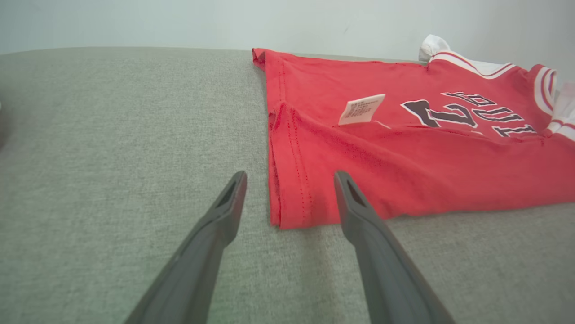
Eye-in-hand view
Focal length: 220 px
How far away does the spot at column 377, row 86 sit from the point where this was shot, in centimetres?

The distance from the camera to the spot at column 377, row 86 is 25.8 centimetres.

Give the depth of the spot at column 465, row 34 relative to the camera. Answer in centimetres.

Seen from the camera, the spot at column 465, row 34 lies at a depth of 53.1 centimetres.

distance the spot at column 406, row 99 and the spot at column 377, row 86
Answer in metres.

From the spot at column 406, row 99 to the spot at column 377, row 86 it is 0.037 metres.

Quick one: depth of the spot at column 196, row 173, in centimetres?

The spot at column 196, row 173 lies at roughly 14.4 centimetres from the camera.

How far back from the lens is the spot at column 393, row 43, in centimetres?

The camera sees the spot at column 393, row 43 at a depth of 51.3 centimetres.

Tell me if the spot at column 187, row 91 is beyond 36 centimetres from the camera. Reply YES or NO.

NO

